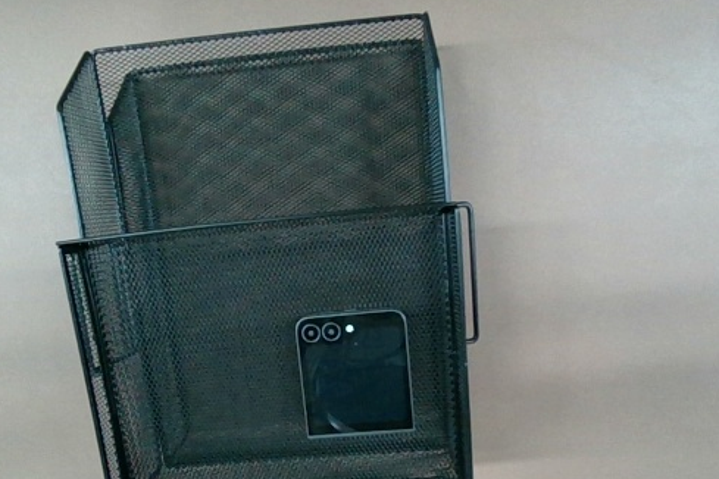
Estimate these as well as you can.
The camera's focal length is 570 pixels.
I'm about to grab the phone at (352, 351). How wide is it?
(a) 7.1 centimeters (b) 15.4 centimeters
(a)
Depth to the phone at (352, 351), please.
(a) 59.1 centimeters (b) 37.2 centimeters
(b)
